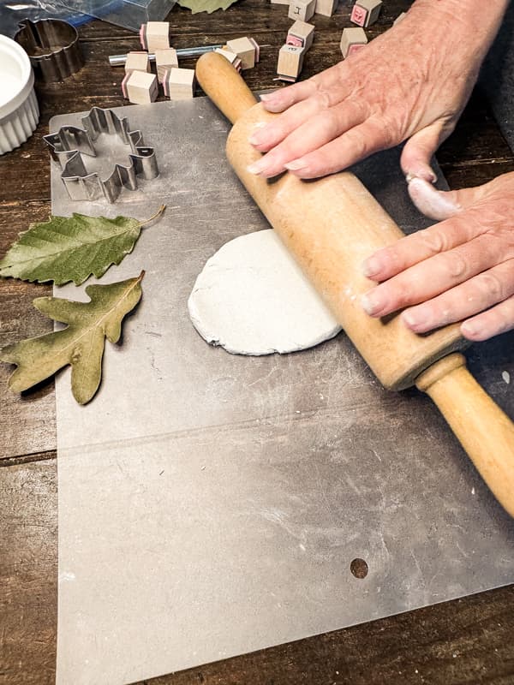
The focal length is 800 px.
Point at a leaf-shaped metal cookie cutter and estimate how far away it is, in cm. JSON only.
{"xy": [84, 145], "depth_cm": 56.3}
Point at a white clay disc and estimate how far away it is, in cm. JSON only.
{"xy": [258, 300], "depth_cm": 50.3}
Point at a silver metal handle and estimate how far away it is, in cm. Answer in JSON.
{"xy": [179, 55], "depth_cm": 62.9}
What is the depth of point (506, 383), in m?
0.49
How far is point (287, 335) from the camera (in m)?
0.49
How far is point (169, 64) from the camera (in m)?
0.60
